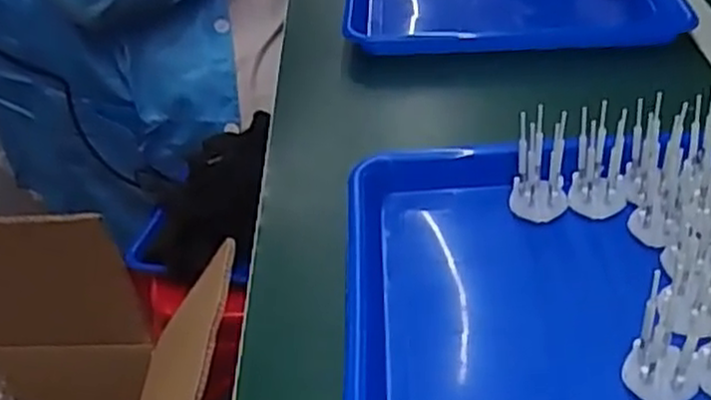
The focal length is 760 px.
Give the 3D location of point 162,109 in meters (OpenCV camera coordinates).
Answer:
(-0.258, -0.123, 1.075)

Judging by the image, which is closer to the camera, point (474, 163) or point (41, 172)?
point (474, 163)

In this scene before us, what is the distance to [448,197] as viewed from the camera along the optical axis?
542mm

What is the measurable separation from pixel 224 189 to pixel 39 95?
381 millimetres

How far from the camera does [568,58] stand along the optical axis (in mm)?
702

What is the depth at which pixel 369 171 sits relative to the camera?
0.534 metres

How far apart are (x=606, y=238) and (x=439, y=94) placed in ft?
0.828

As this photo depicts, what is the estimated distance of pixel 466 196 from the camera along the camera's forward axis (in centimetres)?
53.8

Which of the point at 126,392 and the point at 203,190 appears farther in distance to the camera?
the point at 203,190

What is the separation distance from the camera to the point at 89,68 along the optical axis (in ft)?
3.524

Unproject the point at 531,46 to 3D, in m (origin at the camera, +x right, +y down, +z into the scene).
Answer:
(0.166, -0.145, 0.702)

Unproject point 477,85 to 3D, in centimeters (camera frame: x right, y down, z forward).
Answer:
(11.1, -10.5, 68.3)

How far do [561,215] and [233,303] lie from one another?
45.7cm

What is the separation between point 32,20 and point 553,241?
834mm

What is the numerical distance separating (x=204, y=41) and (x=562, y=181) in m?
0.702

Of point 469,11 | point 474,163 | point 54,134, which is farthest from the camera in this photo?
point 54,134

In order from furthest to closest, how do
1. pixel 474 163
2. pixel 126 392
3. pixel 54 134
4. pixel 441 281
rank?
1. pixel 54 134
2. pixel 126 392
3. pixel 474 163
4. pixel 441 281

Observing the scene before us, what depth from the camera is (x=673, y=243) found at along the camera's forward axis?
46.4 centimetres

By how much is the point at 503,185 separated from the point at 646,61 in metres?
0.278

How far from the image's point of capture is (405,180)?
53.9 centimetres

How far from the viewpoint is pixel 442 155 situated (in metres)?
0.534

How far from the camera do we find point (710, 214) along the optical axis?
46.4 cm

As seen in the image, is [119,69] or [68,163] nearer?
[119,69]
